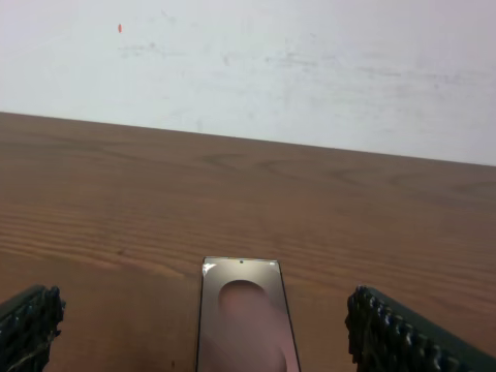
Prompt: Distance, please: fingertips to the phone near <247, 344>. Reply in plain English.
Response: The distance separating the phone near <247, 344> from the fingertips is 19.6 centimetres.

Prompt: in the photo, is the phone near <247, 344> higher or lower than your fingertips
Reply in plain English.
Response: The phone near <247, 344> is lower in the photo.

